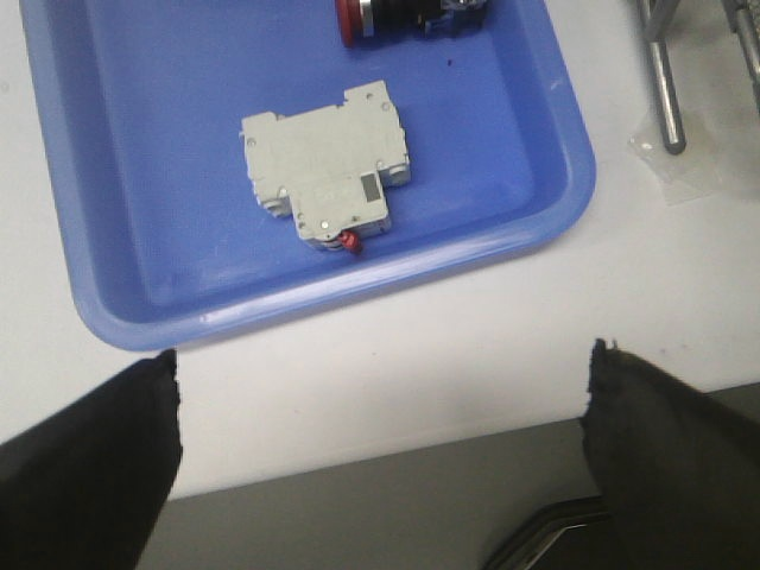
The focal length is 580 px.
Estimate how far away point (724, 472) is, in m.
0.07
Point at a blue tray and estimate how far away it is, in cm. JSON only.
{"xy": [146, 83], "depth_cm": 33.1}
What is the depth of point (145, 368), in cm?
8.8
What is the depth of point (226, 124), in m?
0.33
